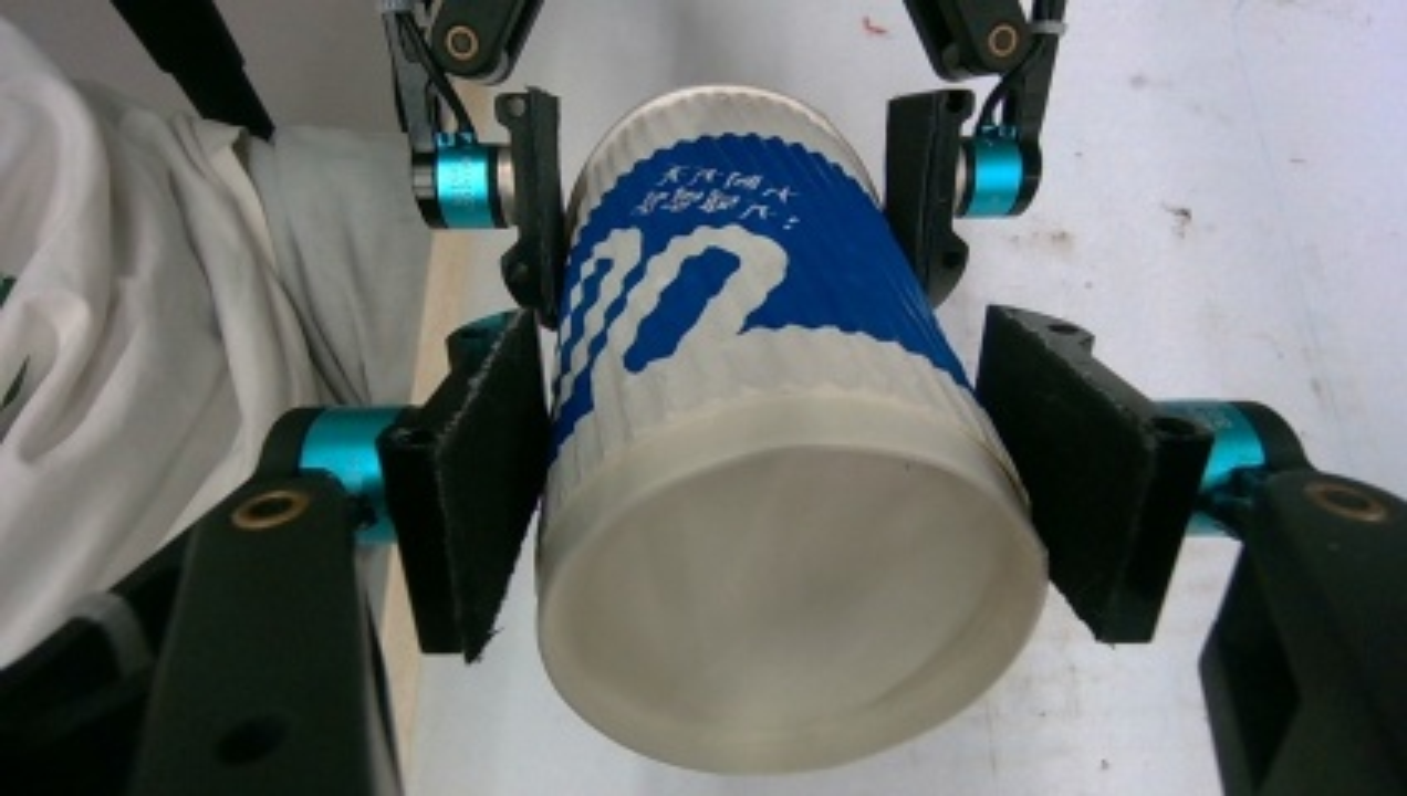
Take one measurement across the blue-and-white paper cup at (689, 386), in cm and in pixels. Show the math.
Actual size ≈ 10.2 cm
Endpoints: (584, 173), (869, 750)
Apparent size = √((869 − 584)² + (750 − 173)²) = 644 px
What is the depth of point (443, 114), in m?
0.131
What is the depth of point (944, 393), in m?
0.077
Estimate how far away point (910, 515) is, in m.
0.073
